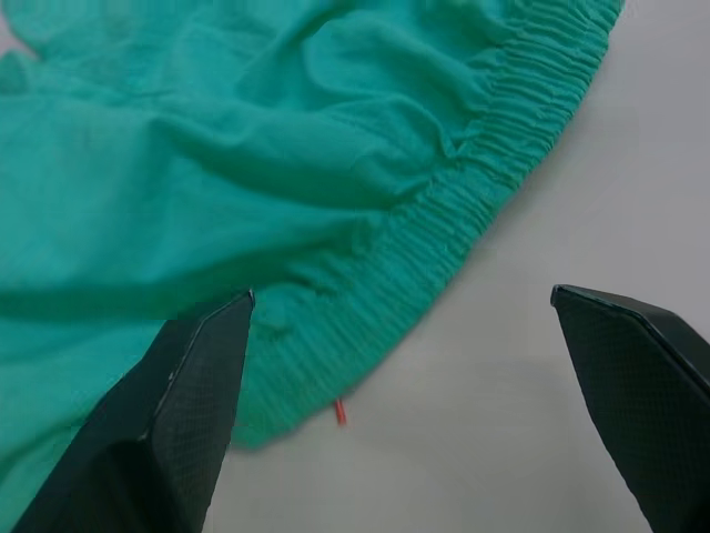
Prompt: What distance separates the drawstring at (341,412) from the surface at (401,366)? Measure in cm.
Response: About 2.3 cm.

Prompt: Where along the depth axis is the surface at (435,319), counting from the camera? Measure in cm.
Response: About 13.0 cm.

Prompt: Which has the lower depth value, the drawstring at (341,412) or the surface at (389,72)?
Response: The drawstring at (341,412).

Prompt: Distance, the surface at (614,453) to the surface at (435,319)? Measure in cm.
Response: About 6.0 cm.

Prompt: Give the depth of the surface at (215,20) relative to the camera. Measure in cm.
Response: About 18.0 cm.

